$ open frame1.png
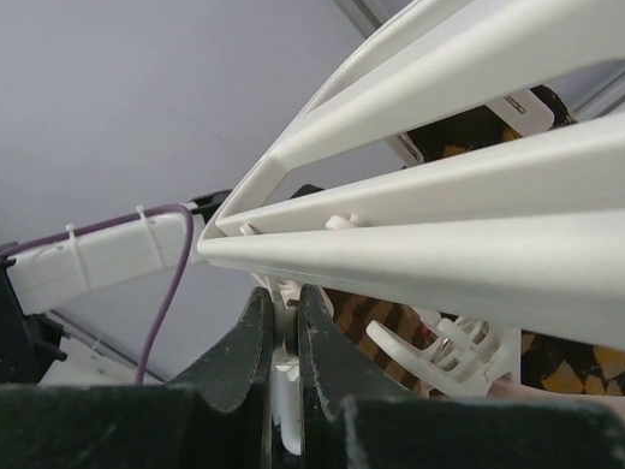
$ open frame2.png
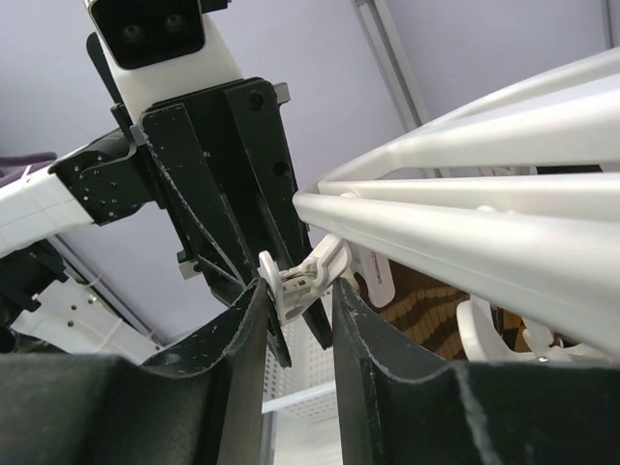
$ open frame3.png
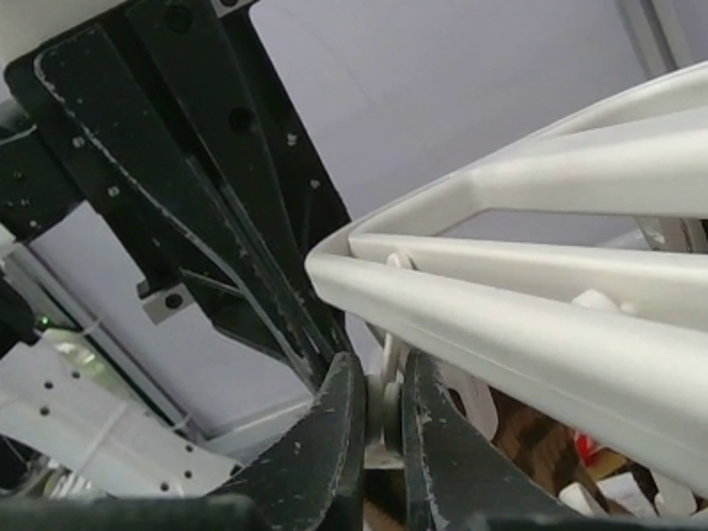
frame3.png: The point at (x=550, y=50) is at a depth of 61.5 centimetres.
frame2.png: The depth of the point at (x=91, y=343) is 45.0 centimetres.
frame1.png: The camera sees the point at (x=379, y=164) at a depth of 75.1 centimetres.
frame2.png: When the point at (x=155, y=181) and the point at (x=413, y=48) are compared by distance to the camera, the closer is the point at (x=155, y=181).
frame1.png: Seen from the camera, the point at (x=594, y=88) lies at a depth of 64.2 centimetres.
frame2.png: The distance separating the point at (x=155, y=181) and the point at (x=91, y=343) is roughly 35.4 centimetres.
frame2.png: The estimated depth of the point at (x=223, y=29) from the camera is 54.9 centimetres.
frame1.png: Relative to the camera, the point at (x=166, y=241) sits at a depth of 44.1 centimetres.
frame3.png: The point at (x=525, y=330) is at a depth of 10.1 centimetres.
